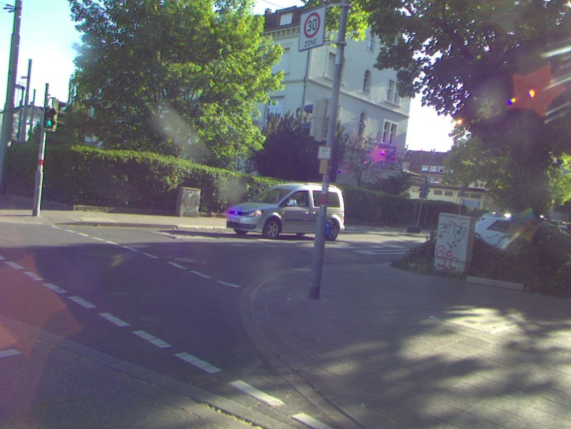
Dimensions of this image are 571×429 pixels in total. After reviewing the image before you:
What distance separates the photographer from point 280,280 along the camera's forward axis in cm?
871

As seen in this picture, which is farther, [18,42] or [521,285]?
[18,42]

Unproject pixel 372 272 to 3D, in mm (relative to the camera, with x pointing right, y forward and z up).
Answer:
(1975, 11118, -1259)

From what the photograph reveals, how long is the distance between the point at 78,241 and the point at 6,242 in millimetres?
1501

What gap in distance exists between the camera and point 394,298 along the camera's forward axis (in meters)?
8.13

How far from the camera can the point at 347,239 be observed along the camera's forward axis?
1908 cm

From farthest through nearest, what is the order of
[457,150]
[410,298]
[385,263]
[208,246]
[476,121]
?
[457,150]
[385,263]
[208,246]
[476,121]
[410,298]

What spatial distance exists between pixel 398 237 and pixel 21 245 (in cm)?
1826

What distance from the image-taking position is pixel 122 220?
15124 millimetres

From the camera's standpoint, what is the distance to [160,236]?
1290cm

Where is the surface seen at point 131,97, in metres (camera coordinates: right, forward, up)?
(-6.35, 20.19, 4.66)

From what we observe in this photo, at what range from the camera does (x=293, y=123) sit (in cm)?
3072

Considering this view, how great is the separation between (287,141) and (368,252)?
52.7ft

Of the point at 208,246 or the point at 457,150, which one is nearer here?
the point at 208,246

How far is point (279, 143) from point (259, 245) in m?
17.5

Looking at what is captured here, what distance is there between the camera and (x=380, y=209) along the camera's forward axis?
1091 inches

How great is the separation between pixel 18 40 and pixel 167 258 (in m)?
13.1

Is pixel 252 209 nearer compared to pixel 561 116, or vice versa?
pixel 561 116

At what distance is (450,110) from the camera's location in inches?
401

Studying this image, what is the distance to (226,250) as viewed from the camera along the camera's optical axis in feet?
38.3

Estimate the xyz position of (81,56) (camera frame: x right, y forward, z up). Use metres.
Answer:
(-8.09, 19.30, 6.03)

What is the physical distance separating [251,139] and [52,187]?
8.81m

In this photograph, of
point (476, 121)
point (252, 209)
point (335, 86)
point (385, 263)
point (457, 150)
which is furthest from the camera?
point (457, 150)
